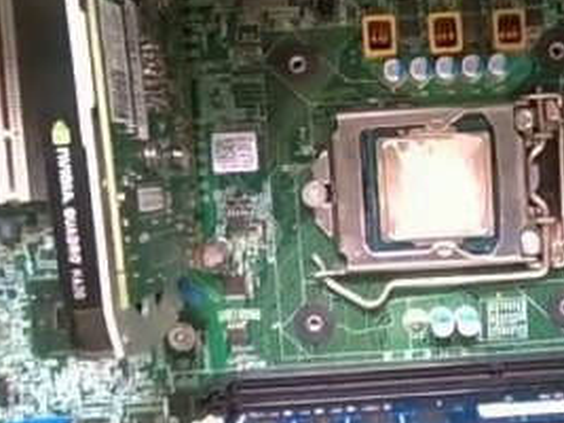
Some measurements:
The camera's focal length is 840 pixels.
Right or left: which direction should I push the processor socket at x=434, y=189 to close its gap with the photo's centre line? left
Should a centred tool travel towards or away from the left side of the frame to grab the processor socket? away from
